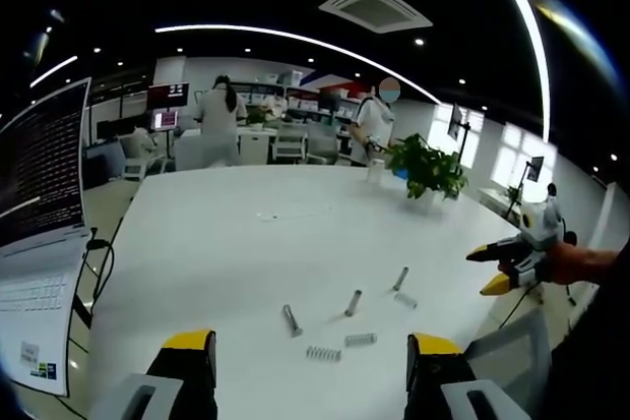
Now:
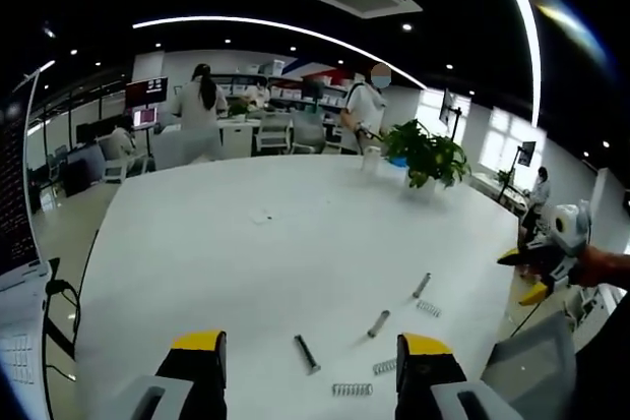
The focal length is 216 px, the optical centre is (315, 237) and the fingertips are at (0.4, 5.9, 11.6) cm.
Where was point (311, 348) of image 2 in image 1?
[296, 316]
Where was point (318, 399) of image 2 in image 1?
[295, 357]
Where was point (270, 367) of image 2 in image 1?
[260, 328]
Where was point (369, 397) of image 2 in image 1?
[338, 362]
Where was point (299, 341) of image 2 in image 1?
[287, 309]
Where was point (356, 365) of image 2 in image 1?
[330, 335]
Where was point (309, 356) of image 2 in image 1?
[294, 322]
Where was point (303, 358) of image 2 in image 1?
[288, 323]
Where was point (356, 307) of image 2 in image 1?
[338, 291]
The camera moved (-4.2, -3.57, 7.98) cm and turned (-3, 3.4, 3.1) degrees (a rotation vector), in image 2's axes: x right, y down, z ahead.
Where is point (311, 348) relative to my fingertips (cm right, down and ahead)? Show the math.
Same point in image 1: (296, 316)
Lens distortion: too large to triangulate
Depth by eye ≈ 27.7 cm
Right of the camera ≈ -0.6 cm
Down from the camera ≈ 15.7 cm
From the fingertips = (right, down, depth) - fingertips = (-0.6, 15.7, 27.7) - (0.4, 5.9, 11.6) = (-1.0, 9.8, 16.1) cm
Is that point where the fingertips would close? no
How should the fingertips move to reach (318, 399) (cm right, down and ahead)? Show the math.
Same point in image 1: (295, 357)
Lens distortion: too large to triangulate
Depth by eye ≈ 21.4 cm
Right of the camera ≈ 0.4 cm
Down from the camera ≈ 20.2 cm
From the fingertips = (right, down, depth) - fingertips = (0.4, 20.2, 21.4) - (0.4, 5.9, 11.6) = (0.0, 14.3, 9.8) cm
Is that point where the fingertips would close? no
